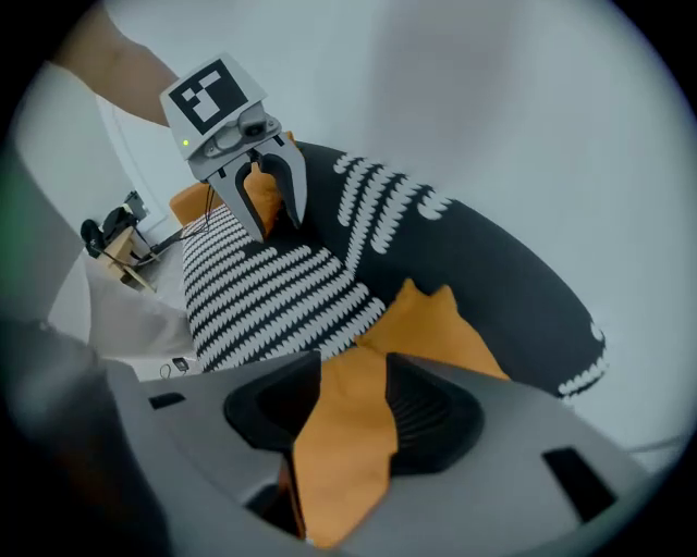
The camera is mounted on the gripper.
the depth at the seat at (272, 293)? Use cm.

45.9 centimeters.

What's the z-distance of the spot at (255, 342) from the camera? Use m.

0.375 meters.

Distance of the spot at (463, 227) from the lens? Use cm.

24.6 centimeters.

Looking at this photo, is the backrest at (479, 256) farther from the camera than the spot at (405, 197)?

No.

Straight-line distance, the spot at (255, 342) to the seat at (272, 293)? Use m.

0.148 meters.

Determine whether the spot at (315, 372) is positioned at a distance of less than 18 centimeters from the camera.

Yes.

